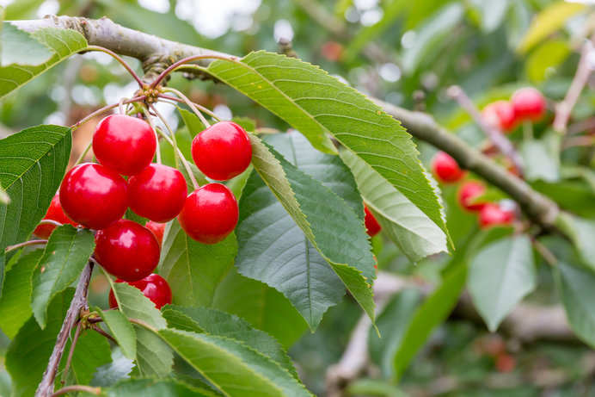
The span of the cluster of cherries near <149, 197> from edge to edge is 7 cm.
In reality, the red cherry near <94, 195> is 2 cm wide.
The vector from the cluster of cherries near <149, 197> to the light green leaf near <59, 266> has a length of 3 cm.
The distance between the lens and the cluster of cherries near <149, 197> is 26 cm.
